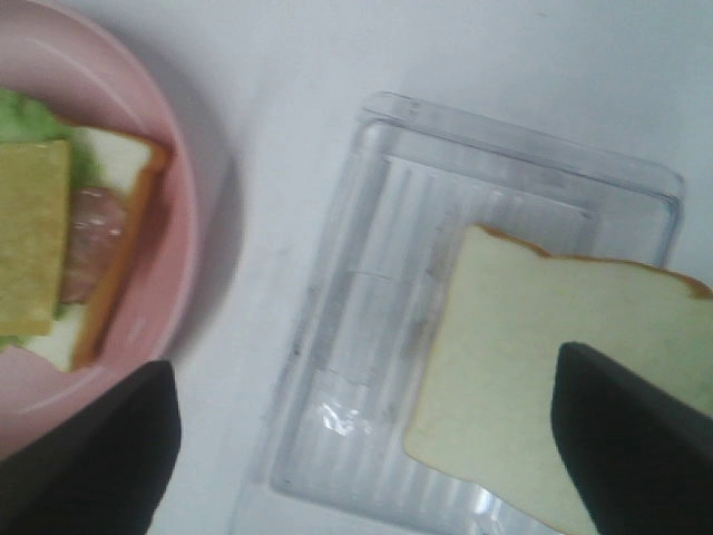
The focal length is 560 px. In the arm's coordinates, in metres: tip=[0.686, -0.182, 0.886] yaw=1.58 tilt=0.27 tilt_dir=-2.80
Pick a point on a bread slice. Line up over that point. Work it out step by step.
Bread slice: pixel (520, 301)
Going straight down, the gripper lands at: (375, 279)
Gap right in the picture ≈ 0.060 m
Gap up in the picture ≈ -0.002 m
Picture right, in the arm's axes = (cos(yaw), sin(yaw)) = (cos(1.58), sin(1.58)) = (-0.009, 1.000)
Picture up, in the arm's axes = (-sin(yaw), cos(yaw)) = (-1.000, -0.009)
Move = gap right · picture right + gap up · picture up = 0.060 · (-0.009, 1.000) + (-0.002) · (-1.000, -0.009) = (0.001, 0.060) m
Target = tip + move = (0.686, -0.182) + (0.001, 0.060) = (0.687, -0.122) m
Distance to move = √(0.001² + 0.060²) = 0.060 m
Lined up before the move (within 0.02 m)? 0.060 ≥ 0.02, so no
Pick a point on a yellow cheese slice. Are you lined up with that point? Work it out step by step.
Yellow cheese slice: pixel (33, 167)
Going straight down, the gripper lands at: (375, 279)
Gap right in the picture ≈ -0.141 m
Gap up in the picture ≈ 0.049 m
Picture right, in the arm's axes = (cos(yaw), sin(yaw)) = (cos(1.58), sin(1.58)) = (-0.009, 1.000)
Picture up, in the arm's axes = (-sin(yaw), cos(yaw)) = (-1.000, -0.009)
Move = gap right · picture right + gap up · picture up = -0.141 · (-0.009, 1.000) + 0.049 · (-1.000, -0.009) = (-0.048, -0.141) m
Target = tip + move = (0.686, -0.182) + (-0.048, -0.141) = (0.638, -0.323) m
Distance to move = √((-0.048)² + (-0.141)²) = 0.149 m
Lined up (within 0.02 m)? 0.149 ≥ 0.02, so no
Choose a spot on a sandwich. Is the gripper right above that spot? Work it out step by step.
Sandwich: pixel (78, 184)
Going straight down, the gripper lands at: (375, 279)
Gap right in the picture ≈ -0.124 m
Gap up in the picture ≈ 0.043 m
Picture right, in the arm's axes = (cos(yaw), sin(yaw)) = (cos(1.58), sin(1.58)) = (-0.009, 1.000)
Picture up, in the arm's axes = (-sin(yaw), cos(yaw)) = (-1.000, -0.009)
Move = gap right · picture right + gap up · picture up = -0.124 · (-0.009, 1.000) + 0.043 · (-1.000, -0.009) = (-0.042, -0.124) m
Target = tip + move = (0.686, -0.182) + (-0.042, -0.124) = (0.644, -0.306) m
Distance to move = √((-0.042)² + (-0.124)²) = 0.131 m
Lined up (within 0.02 m)? 0.131 ≥ 0.02, so no
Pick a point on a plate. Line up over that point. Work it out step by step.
Plate: pixel (58, 58)
Going straight down, the gripper lands at: (375, 279)
Gap right in the picture ≈ -0.144 m
Gap up in the picture ≈ 0.099 m
Picture right, in the arm's axes = (cos(yaw), sin(yaw)) = (cos(1.58), sin(1.58)) = (-0.009, 1.000)
Picture up, in the arm's axes = (-sin(yaw), cos(yaw)) = (-1.000, -0.009)
Move = gap right · picture right + gap up · picture up = -0.144 · (-0.009, 1.000) + 0.099 · (-1.000, -0.009) = (-0.098, -0.145) m
Target = tip + move = (0.686, -0.182) + (-0.098, -0.145) = (0.588, -0.327) m
Distance to move = √((-0.098)² + (-0.145)²) = 0.175 m
Lined up before the move (within 0.02 m)? 0.175 ≥ 0.02, so no
